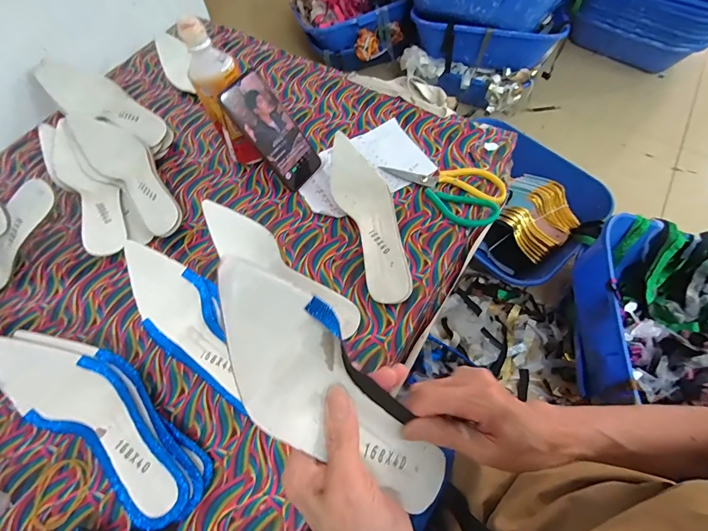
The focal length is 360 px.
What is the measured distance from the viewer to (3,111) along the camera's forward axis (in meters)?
0.628

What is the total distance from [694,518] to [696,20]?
2310mm

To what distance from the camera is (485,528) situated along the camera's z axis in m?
0.367

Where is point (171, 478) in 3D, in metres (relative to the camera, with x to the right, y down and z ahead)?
(-0.184, 0.215, 0.361)

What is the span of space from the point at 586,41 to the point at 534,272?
4.927ft

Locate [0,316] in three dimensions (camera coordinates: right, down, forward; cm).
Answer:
(-47.8, 7.0, 48.3)

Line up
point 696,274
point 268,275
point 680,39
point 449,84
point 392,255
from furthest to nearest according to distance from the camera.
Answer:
point 680,39
point 449,84
point 696,274
point 392,255
point 268,275

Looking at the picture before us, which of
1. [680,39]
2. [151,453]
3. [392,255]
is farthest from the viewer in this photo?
[680,39]

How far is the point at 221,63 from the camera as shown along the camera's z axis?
47.0cm

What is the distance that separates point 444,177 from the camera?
0.551 m

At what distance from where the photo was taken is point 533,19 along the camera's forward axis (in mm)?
1351

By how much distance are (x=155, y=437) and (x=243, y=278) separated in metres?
0.305

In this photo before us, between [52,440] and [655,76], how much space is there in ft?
8.553

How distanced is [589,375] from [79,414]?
3.456ft

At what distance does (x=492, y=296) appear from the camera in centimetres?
116.5

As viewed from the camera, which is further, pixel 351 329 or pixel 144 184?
pixel 144 184

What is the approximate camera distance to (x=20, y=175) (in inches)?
23.87

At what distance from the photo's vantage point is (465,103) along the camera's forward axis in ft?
5.357

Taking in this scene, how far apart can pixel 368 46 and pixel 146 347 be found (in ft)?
5.356

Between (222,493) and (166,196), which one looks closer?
(222,493)

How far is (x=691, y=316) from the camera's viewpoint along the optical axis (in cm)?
96.9

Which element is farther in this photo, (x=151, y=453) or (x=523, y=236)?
(x=523, y=236)

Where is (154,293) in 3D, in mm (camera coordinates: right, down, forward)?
(-236, 33, 423)
